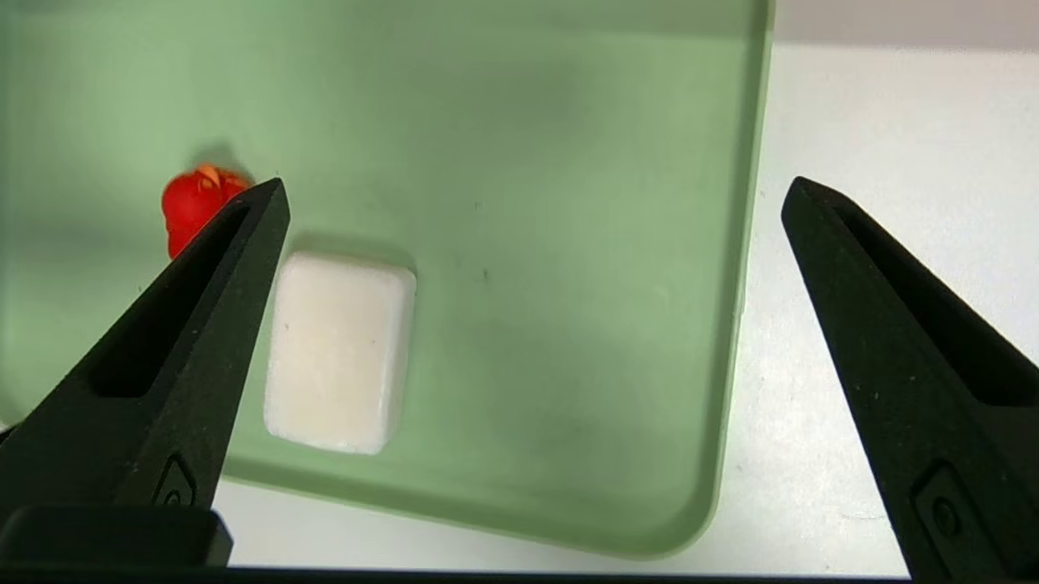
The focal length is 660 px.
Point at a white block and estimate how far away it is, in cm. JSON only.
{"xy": [345, 300], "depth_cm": 28.6}
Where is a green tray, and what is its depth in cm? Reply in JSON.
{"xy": [487, 81], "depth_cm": 30.0}
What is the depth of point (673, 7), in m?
0.284
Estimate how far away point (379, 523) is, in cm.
31.5
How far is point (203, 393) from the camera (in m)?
0.087
